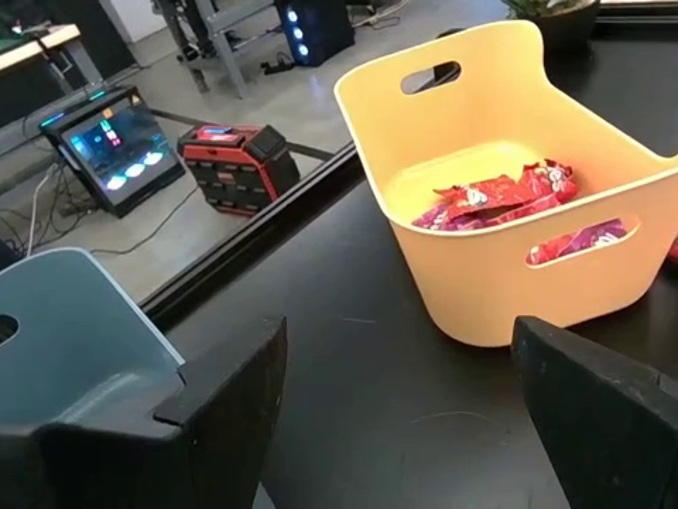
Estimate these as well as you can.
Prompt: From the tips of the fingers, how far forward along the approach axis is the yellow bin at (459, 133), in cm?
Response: 38.3

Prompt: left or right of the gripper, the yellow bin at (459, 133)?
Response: right

